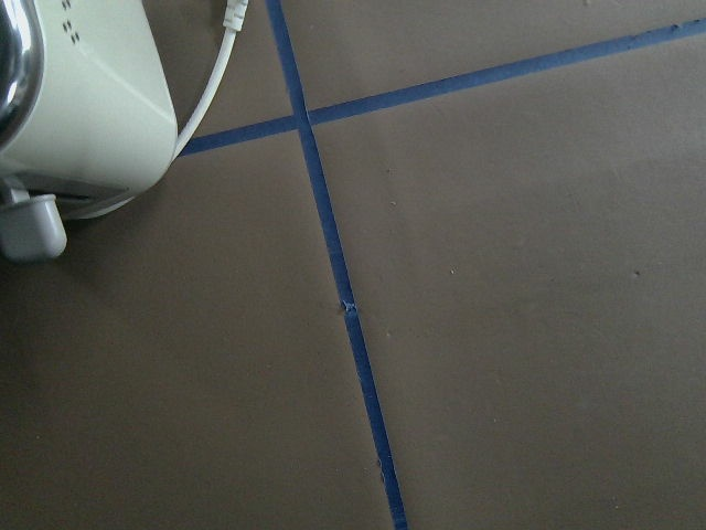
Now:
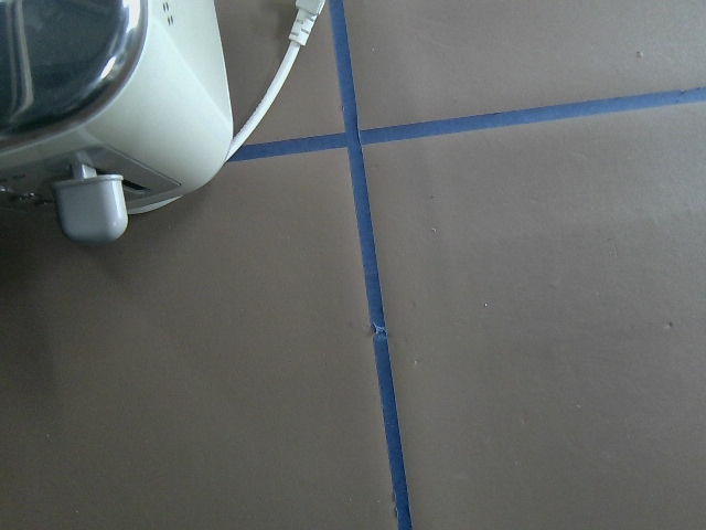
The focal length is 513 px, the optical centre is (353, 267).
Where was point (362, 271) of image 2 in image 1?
[326, 251]
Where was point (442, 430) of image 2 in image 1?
[421, 397]
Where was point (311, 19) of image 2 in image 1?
[243, 3]
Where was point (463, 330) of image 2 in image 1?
[432, 300]
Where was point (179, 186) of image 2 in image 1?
[126, 189]
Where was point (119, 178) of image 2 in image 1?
[51, 197]
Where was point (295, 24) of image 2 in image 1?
[227, 11]
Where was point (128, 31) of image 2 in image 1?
[24, 53]
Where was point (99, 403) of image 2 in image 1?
[86, 405]
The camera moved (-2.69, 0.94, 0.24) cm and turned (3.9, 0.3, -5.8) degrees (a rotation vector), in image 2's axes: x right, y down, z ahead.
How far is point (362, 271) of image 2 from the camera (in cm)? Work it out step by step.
Match in image 1: (326, 251)
Lens distortion: small
Without the rotation = (326, 251) rotated by (-3.9, -0.3, 5.8) degrees = (323, 283)
Shift in x = 323 - 362 = -39 px
Pixels from centre = 323 - 353 = -30 px
Depth = (focal length · move right - pixels from centre · move ahead) / shift = (513 · (-2.69) - (-30) · 0.24) / (-39) = (-1379.97 - (-7.2)) / (-39) = -1372.77 / (-39) = 35.2 cm
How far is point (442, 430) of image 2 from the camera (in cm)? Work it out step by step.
Match in image 1: (421, 397)
Lens distortion: small
Without the rotation = (421, 397) rotated by (-3.9, -0.3, 5.8) degrees = (404, 441)
Shift in x = 404 - 442 = -38 px
Pixels from centre = 404 - 353 = 51 px
Depth = (focal length · move right - pixels from centre · move ahead) / shift = (513 · (-2.69) - 51 · 0.24) / (-38) = (-1379.97 - 12.24) / (-38) = -1392.21 / (-38) = 36.6 cm
